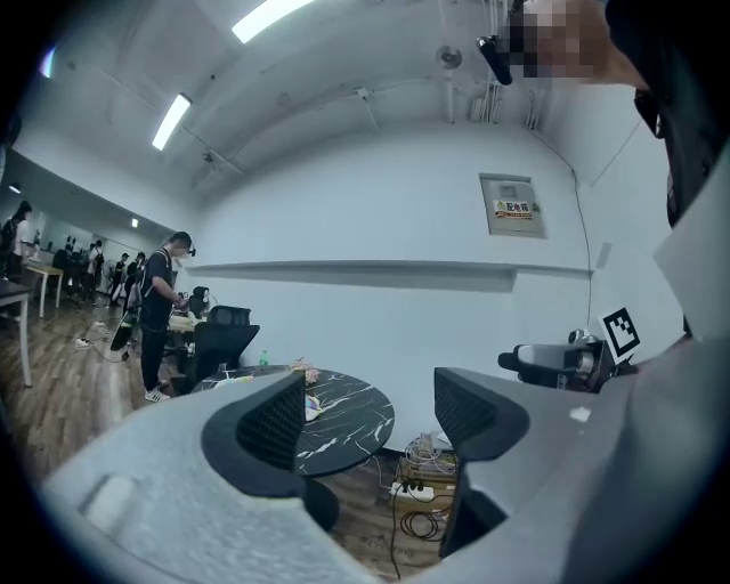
Q: For this image, is the table at pixel (347, 418) less than 100cm away from the camera? Reply YES or NO.
A: YES
Q: For this image, is point (403, 378) less than 60cm away from the camera? Reply YES or NO.
A: NO
Q: For this image, is point (389, 192) less than 300cm away from the camera? Reply YES or NO.
A: YES
Q: For this image, is point (347, 268) less than 270cm away from the camera? Reply YES or NO.
A: YES
Q: For this image, is point (341, 431) less than 20cm away from the camera? Reply YES or NO.
A: NO
Q: For this image, is point (495, 280) less than 200cm away from the camera? Reply YES or NO.
A: YES
Q: Say the depth of point (487, 213).
A: 102.2cm
Q: depth of point (292, 326)
A: 148.6cm
